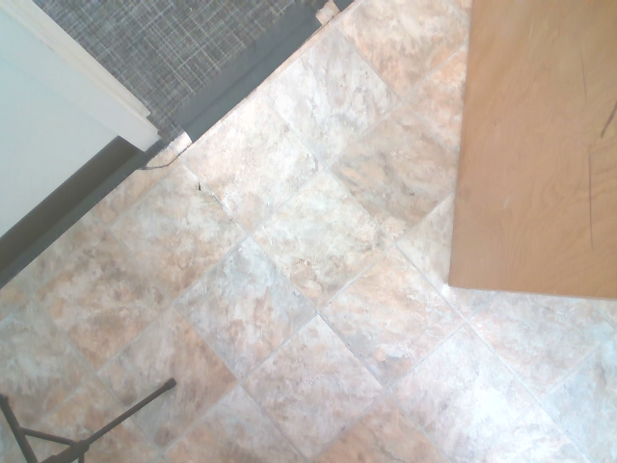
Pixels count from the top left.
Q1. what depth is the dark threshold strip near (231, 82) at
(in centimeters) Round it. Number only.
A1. 117

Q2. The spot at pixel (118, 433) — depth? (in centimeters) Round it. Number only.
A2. 111

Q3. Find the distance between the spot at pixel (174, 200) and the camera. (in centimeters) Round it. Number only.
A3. 114

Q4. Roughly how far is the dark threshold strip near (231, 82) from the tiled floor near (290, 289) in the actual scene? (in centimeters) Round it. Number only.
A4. 43

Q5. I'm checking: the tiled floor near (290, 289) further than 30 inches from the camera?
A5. yes

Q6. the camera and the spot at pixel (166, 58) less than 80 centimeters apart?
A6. no

